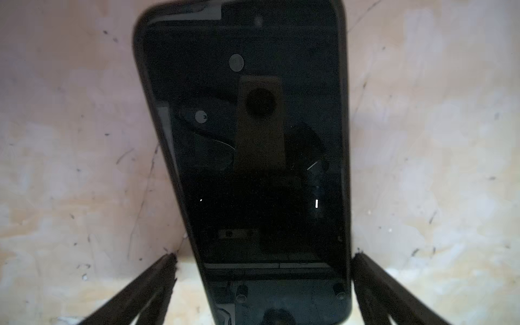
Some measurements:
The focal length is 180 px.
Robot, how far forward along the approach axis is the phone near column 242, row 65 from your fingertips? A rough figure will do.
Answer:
2 cm
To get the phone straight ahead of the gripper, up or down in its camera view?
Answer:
Up
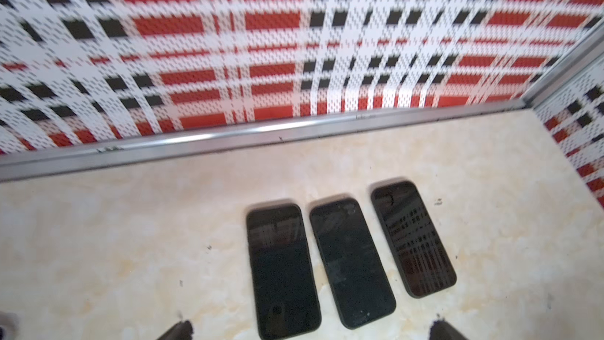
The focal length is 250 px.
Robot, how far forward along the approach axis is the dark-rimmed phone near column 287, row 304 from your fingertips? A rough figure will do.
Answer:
14 cm
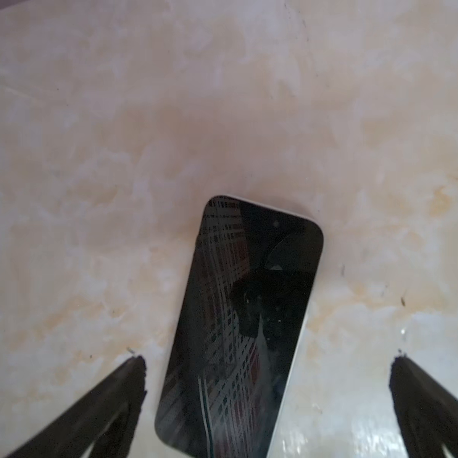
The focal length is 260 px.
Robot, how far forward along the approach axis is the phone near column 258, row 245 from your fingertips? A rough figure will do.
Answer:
6 cm
